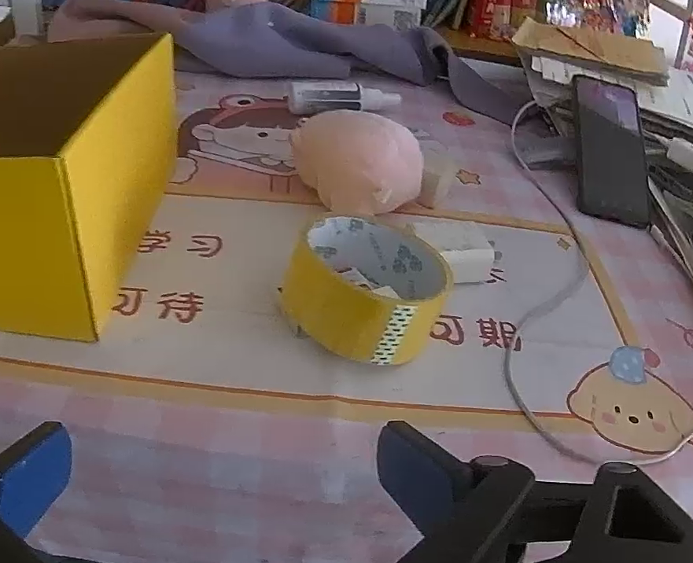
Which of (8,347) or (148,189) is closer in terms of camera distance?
(8,347)

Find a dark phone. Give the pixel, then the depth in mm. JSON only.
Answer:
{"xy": [611, 149], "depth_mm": 510}

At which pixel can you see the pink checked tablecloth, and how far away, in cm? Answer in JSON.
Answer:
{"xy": [161, 476], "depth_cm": 27.7}

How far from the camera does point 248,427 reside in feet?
0.915

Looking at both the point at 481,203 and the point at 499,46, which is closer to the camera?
the point at 481,203

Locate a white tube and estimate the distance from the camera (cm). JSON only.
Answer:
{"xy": [337, 96], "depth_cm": 56.6}

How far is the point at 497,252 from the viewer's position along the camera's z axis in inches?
16.86

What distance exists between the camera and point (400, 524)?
0.295 m

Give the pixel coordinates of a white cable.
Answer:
(507, 365)

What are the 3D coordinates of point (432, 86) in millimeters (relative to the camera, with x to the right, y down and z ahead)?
(112, -237, 693)

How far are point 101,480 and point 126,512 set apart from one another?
3.5cm

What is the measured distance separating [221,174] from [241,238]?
0.295ft

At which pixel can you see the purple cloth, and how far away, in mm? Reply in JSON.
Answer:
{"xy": [278, 39], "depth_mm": 633}

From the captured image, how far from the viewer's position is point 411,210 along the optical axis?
45.5 centimetres

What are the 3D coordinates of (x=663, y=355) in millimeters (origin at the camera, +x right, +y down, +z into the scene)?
(222, 48, 362)

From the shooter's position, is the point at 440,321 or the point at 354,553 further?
the point at 440,321

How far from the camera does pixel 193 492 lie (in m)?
0.284

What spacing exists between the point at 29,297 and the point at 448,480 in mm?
268

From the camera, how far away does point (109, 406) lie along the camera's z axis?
0.903ft

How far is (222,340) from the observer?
32.2cm

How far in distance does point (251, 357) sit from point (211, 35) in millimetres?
444

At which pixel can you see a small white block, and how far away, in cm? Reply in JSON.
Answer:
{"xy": [463, 248], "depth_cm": 37.9}

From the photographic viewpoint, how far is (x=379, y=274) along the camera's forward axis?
36.6cm
